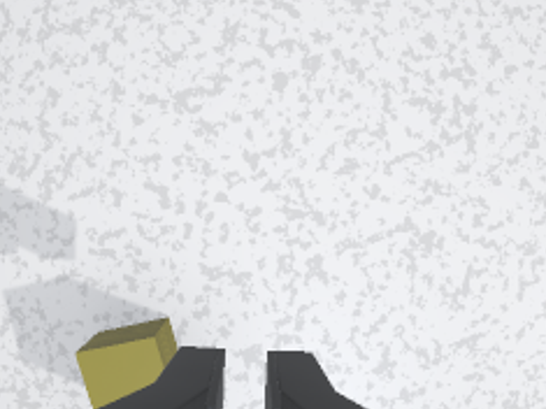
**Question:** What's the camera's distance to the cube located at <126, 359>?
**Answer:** ~17.0cm.

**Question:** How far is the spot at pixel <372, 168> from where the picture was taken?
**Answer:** ~19.8cm.

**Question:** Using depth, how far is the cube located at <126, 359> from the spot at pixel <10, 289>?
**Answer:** ~6.3cm.

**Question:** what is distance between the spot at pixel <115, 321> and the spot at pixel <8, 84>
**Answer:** ~10.0cm.

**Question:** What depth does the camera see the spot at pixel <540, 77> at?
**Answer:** ~19.8cm.

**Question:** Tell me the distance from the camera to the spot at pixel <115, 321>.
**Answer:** ~19.8cm.

